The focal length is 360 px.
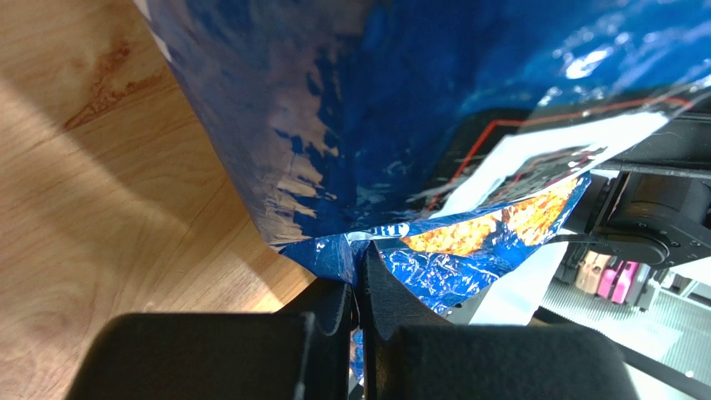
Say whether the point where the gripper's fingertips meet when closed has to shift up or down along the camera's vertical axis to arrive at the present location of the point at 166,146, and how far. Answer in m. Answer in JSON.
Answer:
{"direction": "up", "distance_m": 0.034}

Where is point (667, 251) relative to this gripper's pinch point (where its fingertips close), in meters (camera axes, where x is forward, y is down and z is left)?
(0.149, 0.021, -0.258)

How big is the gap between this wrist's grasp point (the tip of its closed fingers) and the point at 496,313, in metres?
0.403

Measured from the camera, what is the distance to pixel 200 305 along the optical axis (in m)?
0.120

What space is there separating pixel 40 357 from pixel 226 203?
5.9 cm

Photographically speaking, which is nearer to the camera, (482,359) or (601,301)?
(482,359)

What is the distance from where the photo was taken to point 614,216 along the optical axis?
0.315m

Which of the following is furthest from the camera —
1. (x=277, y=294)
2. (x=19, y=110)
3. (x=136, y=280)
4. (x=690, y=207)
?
(x=690, y=207)

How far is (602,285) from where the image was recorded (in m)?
3.663

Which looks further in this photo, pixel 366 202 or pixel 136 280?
pixel 136 280

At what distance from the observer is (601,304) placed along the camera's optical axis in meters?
3.729

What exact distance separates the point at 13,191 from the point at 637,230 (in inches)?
15.20

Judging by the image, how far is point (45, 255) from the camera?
0.082 metres

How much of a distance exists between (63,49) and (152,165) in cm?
3.1

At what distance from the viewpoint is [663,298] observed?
3.586 m

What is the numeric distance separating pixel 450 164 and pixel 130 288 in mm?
94

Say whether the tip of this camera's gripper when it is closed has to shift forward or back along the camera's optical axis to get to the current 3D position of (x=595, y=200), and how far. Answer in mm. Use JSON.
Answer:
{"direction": "forward", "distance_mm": 187}

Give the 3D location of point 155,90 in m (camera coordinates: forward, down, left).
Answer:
(0.088, -0.028, 0.051)

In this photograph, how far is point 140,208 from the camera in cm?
9.5

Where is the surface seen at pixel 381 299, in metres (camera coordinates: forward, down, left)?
(0.088, 0.023, -0.005)

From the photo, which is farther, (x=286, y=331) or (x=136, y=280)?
(x=136, y=280)

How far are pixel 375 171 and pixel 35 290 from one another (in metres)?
0.085

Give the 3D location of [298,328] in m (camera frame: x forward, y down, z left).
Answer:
(0.034, 0.012, 0.006)

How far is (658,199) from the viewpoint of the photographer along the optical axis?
0.295m

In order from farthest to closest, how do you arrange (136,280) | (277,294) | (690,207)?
(690,207) > (277,294) > (136,280)

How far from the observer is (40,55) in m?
0.071

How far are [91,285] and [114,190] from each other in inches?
1.02
